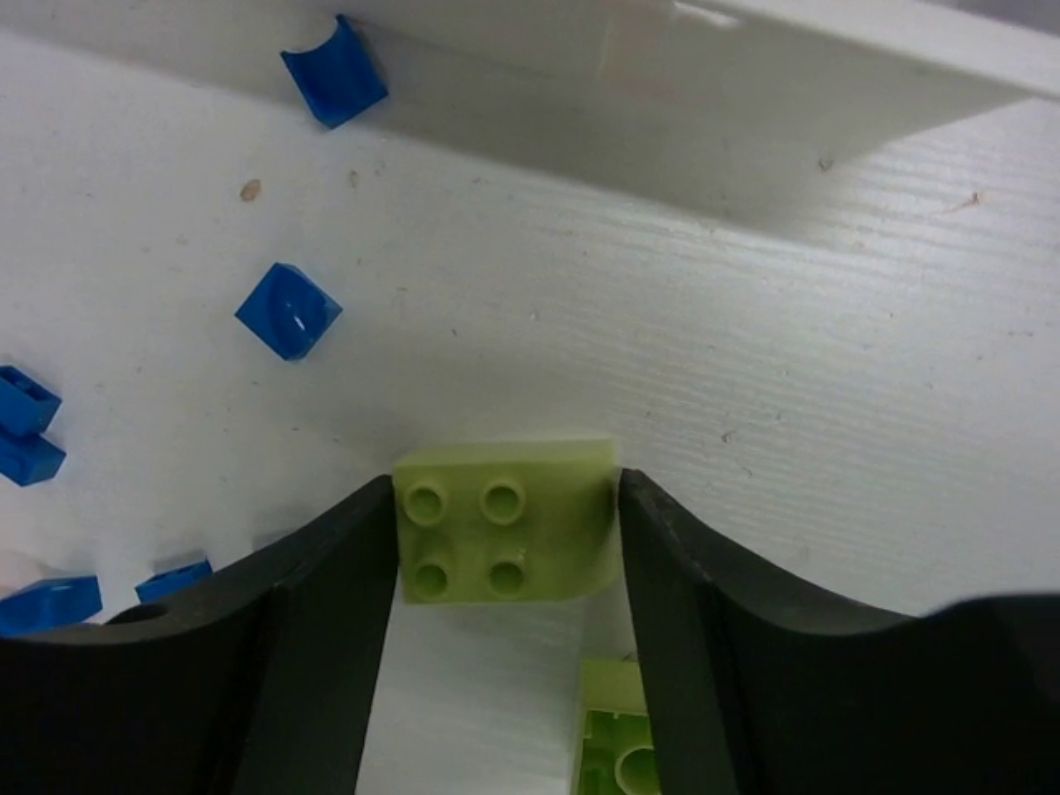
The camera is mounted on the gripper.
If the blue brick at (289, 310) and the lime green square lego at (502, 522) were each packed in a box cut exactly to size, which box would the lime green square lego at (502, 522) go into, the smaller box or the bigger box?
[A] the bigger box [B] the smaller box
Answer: A
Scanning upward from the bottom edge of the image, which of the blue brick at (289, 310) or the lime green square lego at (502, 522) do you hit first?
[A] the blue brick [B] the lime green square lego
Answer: B
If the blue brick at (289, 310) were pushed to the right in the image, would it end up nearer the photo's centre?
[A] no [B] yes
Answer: B
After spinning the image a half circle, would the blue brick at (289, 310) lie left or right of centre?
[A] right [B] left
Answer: A
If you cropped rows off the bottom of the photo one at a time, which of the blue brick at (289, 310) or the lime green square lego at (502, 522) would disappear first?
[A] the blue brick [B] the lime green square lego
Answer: B
